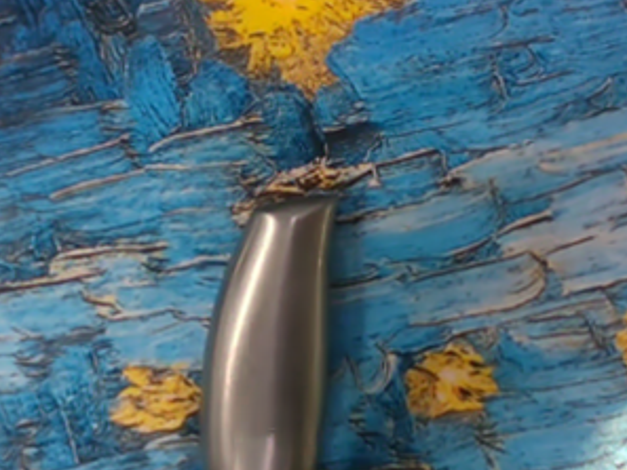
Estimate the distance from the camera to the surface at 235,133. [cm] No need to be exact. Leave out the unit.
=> 25
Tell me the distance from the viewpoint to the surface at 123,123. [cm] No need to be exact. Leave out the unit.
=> 25
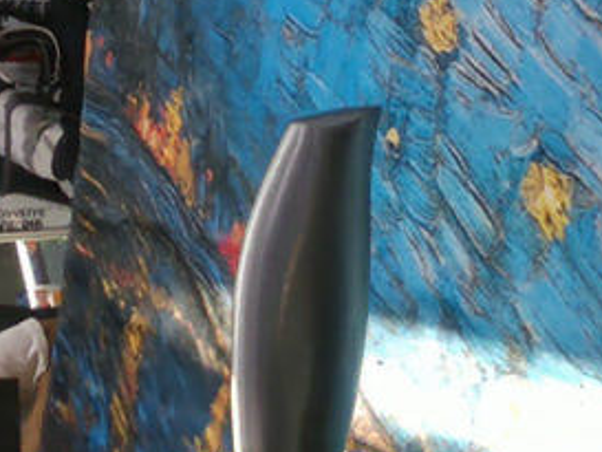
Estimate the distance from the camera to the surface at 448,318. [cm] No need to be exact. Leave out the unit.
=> 33
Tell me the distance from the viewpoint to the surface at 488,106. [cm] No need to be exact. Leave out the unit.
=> 31
